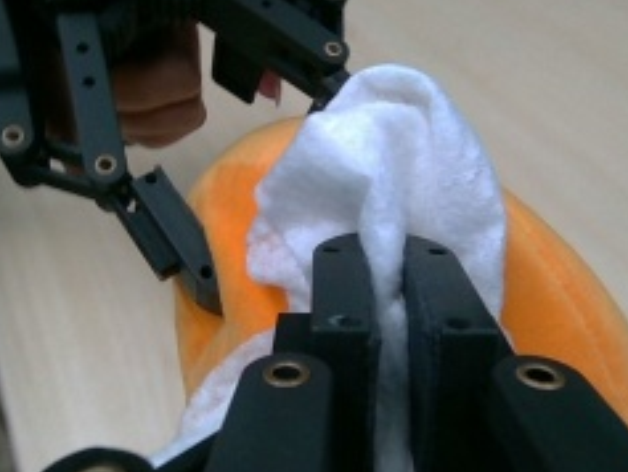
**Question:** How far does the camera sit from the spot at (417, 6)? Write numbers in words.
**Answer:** four hundred fifty-nine millimetres

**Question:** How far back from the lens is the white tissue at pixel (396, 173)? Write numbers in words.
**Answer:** one hundred eleven millimetres

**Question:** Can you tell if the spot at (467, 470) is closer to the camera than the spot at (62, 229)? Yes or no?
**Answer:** yes

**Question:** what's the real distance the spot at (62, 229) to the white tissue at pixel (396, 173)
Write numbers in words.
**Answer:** two hundred fifty-four millimetres

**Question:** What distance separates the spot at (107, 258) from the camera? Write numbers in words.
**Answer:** two hundred ninety-nine millimetres

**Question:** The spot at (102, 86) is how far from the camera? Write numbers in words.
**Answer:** one hundred fifty millimetres

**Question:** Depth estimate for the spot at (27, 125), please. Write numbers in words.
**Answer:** one hundred forty-two millimetres

